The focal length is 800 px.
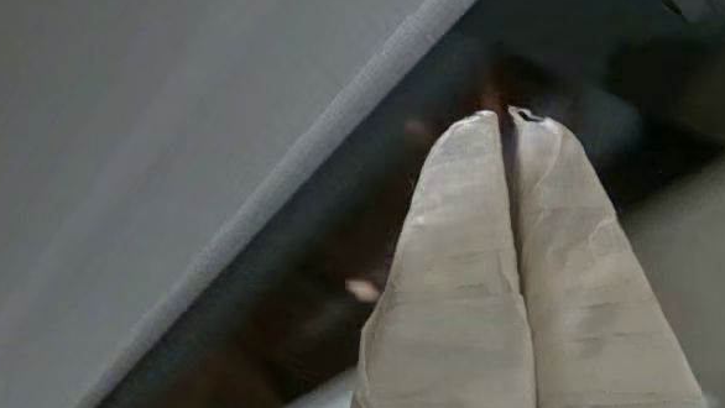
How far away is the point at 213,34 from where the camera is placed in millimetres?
191

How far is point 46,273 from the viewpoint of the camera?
0.762 ft

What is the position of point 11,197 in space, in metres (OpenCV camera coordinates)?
(-0.106, -0.002, 0.252)

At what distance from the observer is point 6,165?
255 mm

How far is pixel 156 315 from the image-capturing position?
19.8cm

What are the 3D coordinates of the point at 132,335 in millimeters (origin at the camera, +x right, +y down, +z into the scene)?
(-56, 32, 202)

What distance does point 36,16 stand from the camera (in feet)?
0.83

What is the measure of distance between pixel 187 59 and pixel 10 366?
111 mm

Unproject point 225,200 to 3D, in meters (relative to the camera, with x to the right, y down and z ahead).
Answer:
(-0.030, -0.001, 0.182)

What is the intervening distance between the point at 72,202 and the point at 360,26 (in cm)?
10.9

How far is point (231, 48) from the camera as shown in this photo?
0.610 feet

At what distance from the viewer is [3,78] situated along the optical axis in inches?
10.40

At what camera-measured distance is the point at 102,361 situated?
0.687 feet

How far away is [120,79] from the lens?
21.6 centimetres
